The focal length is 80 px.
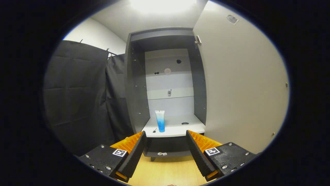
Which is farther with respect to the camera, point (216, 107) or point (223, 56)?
point (216, 107)

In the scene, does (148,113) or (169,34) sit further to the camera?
(148,113)

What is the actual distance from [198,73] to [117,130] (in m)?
1.150

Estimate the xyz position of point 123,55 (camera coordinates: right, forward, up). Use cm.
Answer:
(-67.8, 103.4, 71.9)

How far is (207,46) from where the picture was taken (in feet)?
0.839

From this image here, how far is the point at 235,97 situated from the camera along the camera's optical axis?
0.569 ft

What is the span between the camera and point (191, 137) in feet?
0.357

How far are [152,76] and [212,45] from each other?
476 mm

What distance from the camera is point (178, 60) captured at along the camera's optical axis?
1.960 ft

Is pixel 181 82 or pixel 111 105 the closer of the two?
pixel 181 82

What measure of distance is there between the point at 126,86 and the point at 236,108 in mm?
391

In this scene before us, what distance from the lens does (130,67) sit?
35.5cm

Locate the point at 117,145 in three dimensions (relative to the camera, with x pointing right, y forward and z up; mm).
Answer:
(-66, 78, -73)

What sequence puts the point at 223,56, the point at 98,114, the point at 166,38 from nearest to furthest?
the point at 223,56 < the point at 166,38 < the point at 98,114

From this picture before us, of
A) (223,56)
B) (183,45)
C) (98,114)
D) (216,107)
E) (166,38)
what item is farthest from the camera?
(98,114)

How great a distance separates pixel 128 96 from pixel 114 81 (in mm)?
811

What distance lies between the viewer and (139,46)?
448 mm

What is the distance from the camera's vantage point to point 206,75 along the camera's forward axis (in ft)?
1.061

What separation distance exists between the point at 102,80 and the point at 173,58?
3.091 feet

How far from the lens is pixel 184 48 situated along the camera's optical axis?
566mm

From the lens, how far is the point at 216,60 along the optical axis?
0.230 m

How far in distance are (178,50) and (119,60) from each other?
92.2cm

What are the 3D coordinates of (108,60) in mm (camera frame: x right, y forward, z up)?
(-900, 950, 617)
